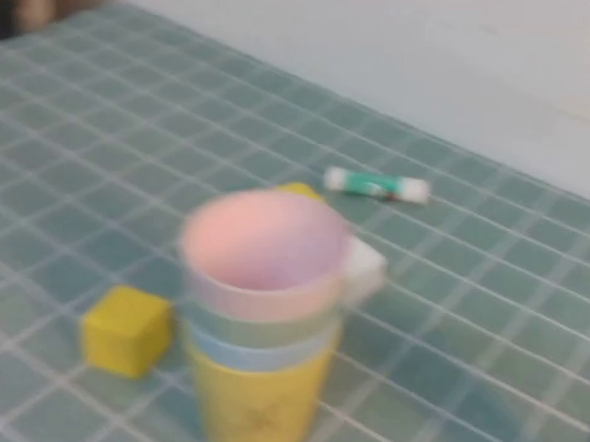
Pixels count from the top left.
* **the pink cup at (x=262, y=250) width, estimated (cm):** 7.4
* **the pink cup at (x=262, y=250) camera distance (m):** 0.379
